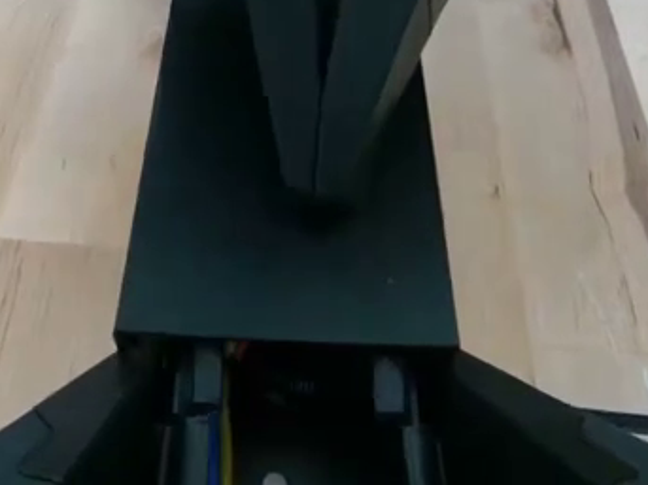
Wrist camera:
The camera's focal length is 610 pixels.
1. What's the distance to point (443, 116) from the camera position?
The depth is 18.0 cm.
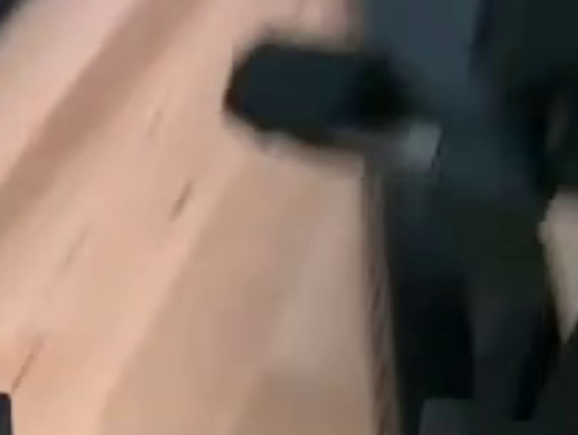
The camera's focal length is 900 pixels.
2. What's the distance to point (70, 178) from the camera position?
The depth is 36.1 cm.
